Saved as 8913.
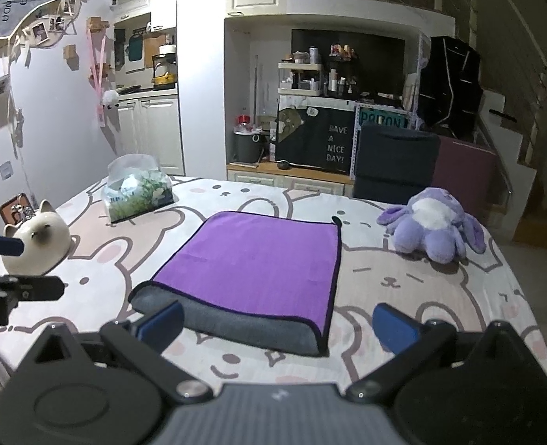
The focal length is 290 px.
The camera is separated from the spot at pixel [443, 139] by 5.4 feet.
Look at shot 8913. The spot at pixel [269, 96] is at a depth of 8.4 feet.
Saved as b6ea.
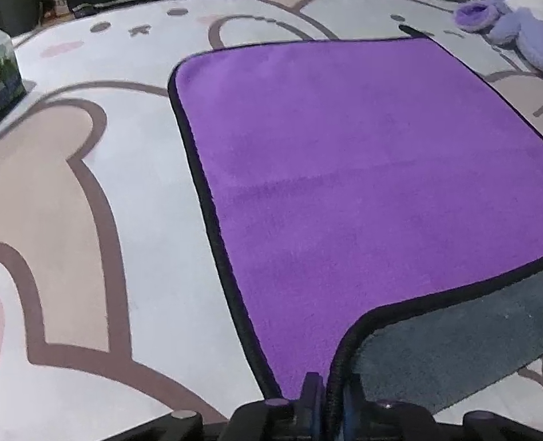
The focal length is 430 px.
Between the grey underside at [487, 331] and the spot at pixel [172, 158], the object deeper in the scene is the spot at pixel [172, 158].
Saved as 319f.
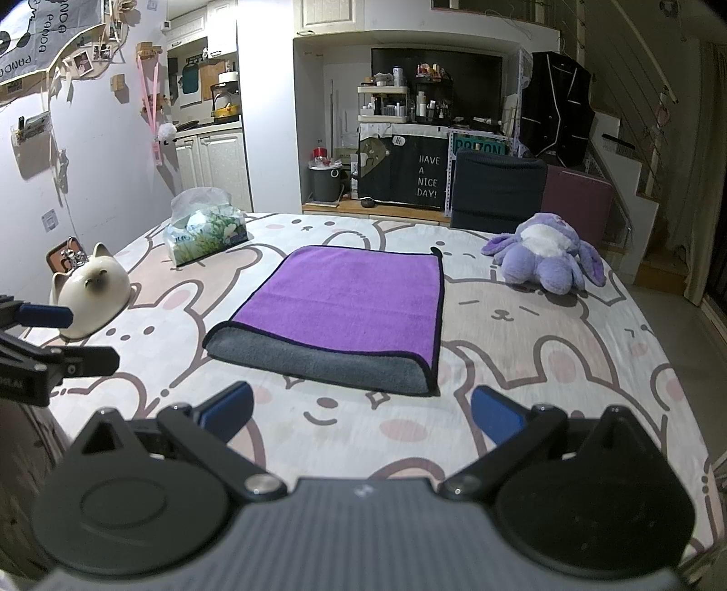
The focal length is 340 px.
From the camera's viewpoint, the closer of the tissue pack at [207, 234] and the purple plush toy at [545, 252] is the purple plush toy.
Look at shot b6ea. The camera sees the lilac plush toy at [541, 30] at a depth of 1.3 feet.
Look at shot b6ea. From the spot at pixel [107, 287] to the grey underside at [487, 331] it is 0.6 feet.
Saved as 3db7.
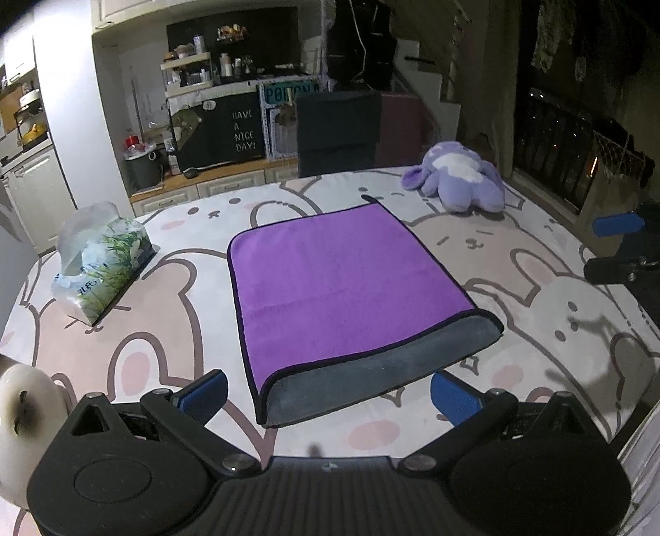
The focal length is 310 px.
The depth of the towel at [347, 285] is 1.3 feet.
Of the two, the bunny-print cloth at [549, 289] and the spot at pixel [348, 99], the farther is the spot at pixel [348, 99].
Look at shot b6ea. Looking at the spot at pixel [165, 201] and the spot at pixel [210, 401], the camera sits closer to the spot at pixel [210, 401].
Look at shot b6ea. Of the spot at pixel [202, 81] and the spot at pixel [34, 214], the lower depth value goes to the spot at pixel [34, 214].
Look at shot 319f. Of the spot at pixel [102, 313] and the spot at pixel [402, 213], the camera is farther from the spot at pixel [402, 213].
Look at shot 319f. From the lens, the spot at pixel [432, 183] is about 7.1 feet away.
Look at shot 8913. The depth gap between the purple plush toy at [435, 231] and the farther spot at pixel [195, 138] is 6.3 feet.
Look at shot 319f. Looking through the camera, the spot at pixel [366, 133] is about 6.9 feet away.
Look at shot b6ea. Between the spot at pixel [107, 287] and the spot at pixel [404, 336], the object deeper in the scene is the spot at pixel [107, 287].
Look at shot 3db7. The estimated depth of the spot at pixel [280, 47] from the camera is 5.6 feet.
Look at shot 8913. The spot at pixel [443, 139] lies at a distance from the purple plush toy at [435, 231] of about 4.9 feet.
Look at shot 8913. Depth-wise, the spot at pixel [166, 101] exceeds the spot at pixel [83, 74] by 4.5 feet.
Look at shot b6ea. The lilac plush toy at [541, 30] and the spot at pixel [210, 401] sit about 1.7 feet from each other.
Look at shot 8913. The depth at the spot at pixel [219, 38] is 6.3 feet.
